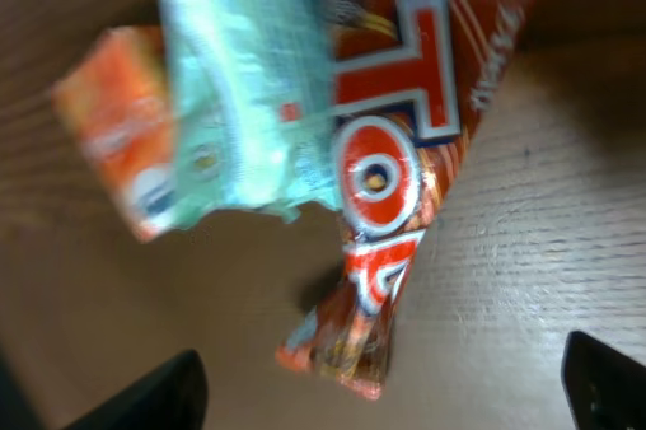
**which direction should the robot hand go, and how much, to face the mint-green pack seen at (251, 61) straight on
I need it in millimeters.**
Left 33 millimetres, then up 66 millimetres.

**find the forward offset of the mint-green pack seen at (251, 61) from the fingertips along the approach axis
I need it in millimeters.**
48 millimetres.

